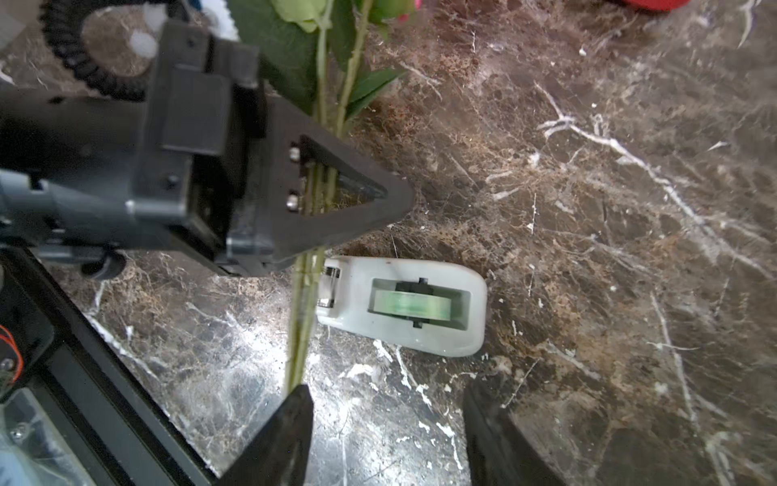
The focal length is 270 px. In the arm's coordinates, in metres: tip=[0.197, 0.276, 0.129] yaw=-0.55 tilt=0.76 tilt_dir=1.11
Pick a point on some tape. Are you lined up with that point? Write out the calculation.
Tape: pixel (404, 307)
Going straight down, the gripper lands at: (401, 359)
Offset right in the picture ≈ 0.003 m
Offset up in the picture ≈ 0.033 m
Picture right, in the arm's axes = (cos(yaw), sin(yaw)) = (cos(-0.55), sin(-0.55)) = (0.853, -0.523)
Picture up, in the arm's axes = (-sin(yaw), cos(yaw)) = (0.523, 0.853)
Move = offset right · picture right + offset up · picture up = 0.003 · (0.853, -0.523) + 0.033 · (0.523, 0.853) = (0.020, 0.027) m
Goal = tip + move = (0.197, 0.276) + (0.020, 0.027) = (0.217, 0.303) m
Length of the move = √(0.020² + 0.027²) = 0.034 m
Lined up (within 0.02 m)? 0.034 ≥ 0.02, so no
